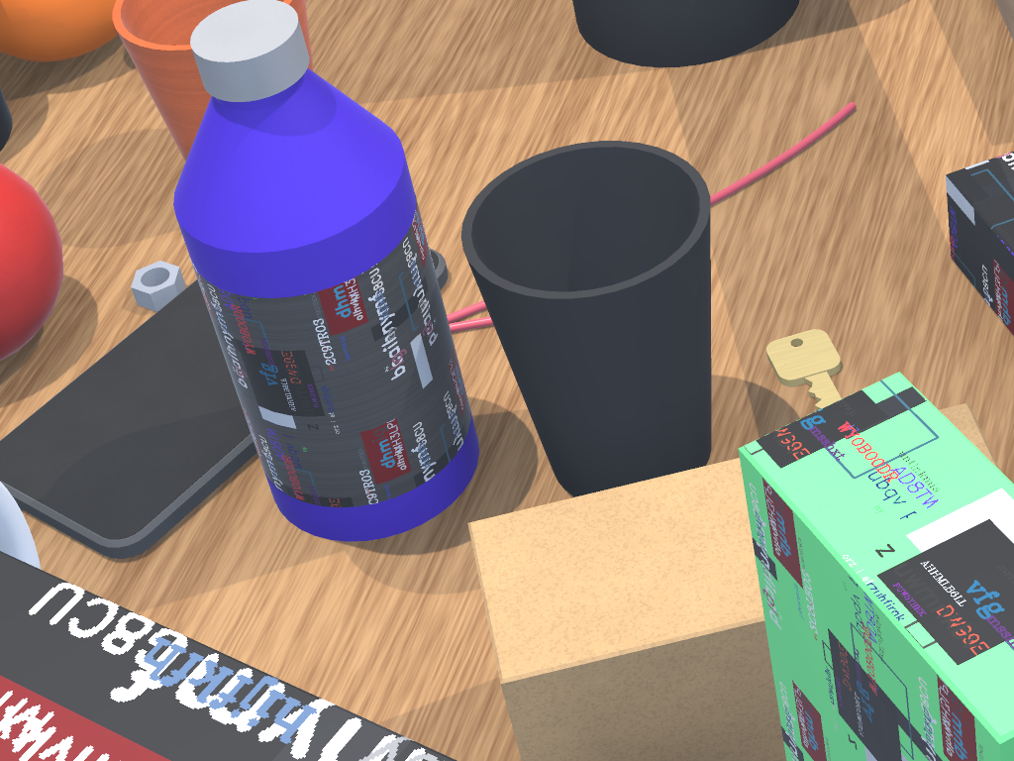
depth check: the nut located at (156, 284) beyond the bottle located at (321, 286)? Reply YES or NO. YES
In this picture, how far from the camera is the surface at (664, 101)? about 84.7 centimetres
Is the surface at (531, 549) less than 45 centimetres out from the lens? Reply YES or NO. NO
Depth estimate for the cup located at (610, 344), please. about 63.9 centimetres
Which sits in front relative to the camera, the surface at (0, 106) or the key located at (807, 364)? the key located at (807, 364)
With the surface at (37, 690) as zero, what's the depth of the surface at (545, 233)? about 31.3 centimetres
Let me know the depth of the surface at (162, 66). about 79.6 centimetres
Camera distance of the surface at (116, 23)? about 80.8 centimetres
